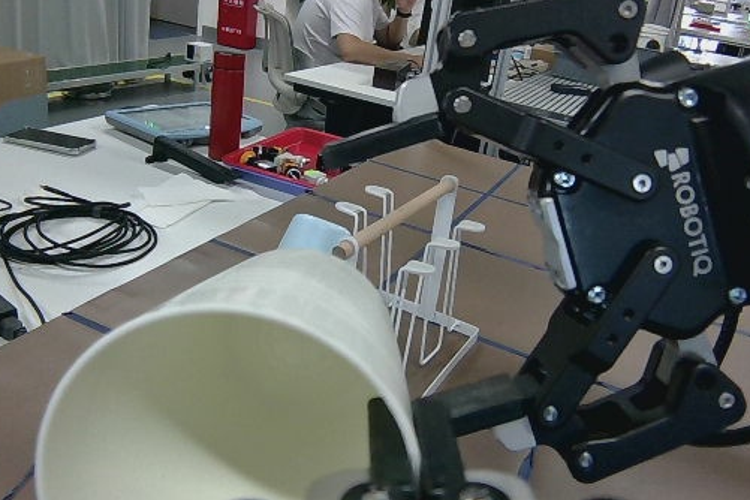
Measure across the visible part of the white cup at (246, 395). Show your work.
Actual span ≈ 8.1 cm
Edges: (38, 447), (399, 357)
Apparent span = sqrt((399 - 38)^2 + (447 - 357)^2) = 372 px
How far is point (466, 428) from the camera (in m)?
0.222
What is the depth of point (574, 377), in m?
0.217
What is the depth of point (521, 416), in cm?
22.5
